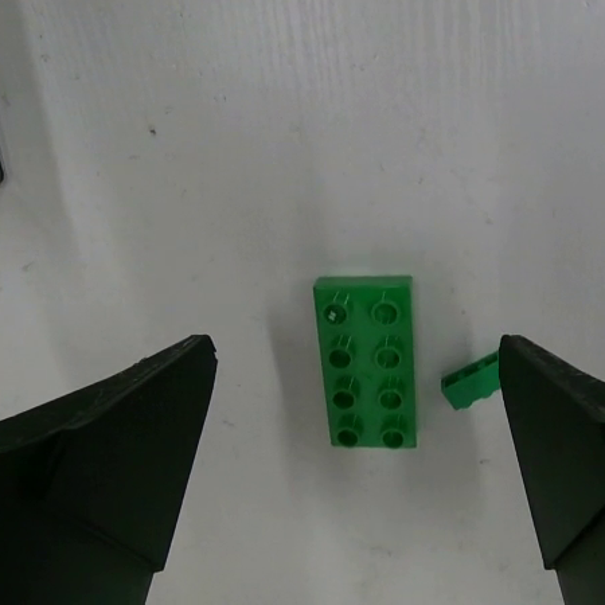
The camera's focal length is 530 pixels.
Someone behind the camera is looking at the long dark green plastic brick at (362,312). Which way should they turn their head to see the green lego at (469,383), right or left? right
Which direction, right or left, would the long dark green plastic brick at (362,312) need to go to end up on the other side of the green lego at (469,383) as seen by the camera? right
